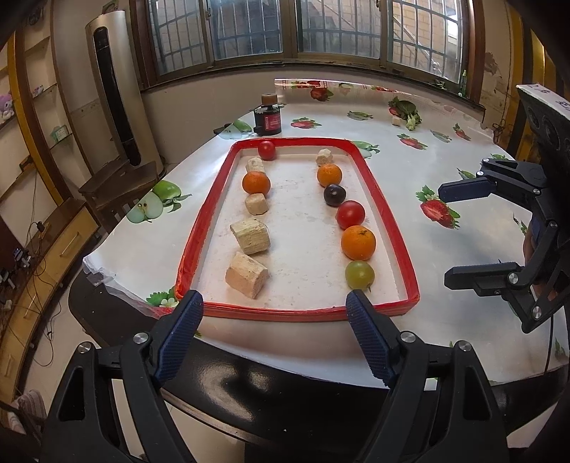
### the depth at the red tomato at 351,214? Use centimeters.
Its depth is about 22.1 cm.

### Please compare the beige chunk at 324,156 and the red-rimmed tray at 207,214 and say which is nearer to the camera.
The red-rimmed tray is closer.

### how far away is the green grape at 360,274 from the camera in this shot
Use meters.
About 0.174 m.

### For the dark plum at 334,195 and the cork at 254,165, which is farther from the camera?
The more distant is the cork.

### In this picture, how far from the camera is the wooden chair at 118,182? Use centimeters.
The camera is 99.3 cm from the wooden chair at 118,182.

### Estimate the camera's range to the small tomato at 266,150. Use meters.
Roughly 0.341 m.

